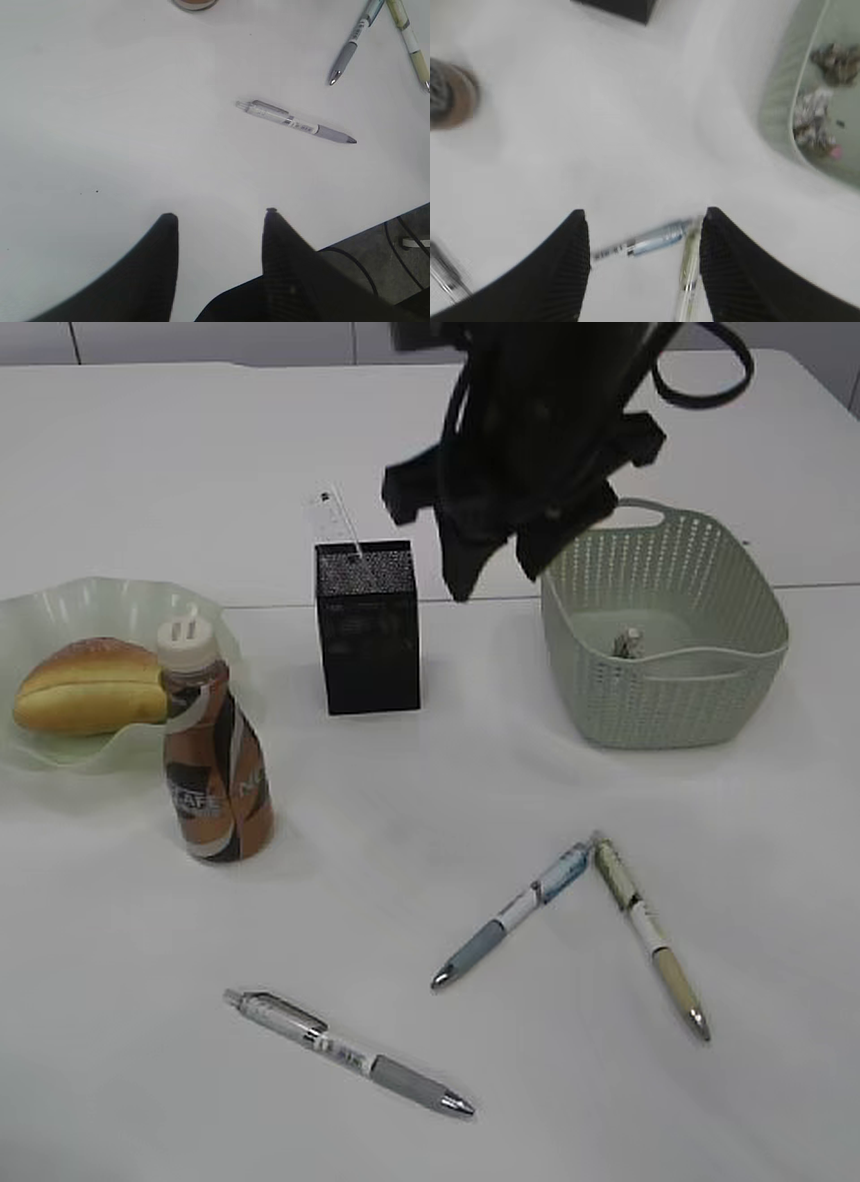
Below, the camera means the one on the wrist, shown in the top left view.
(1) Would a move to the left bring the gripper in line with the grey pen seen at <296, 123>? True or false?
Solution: False
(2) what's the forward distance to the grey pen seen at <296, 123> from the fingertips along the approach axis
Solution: 23.3cm or so.
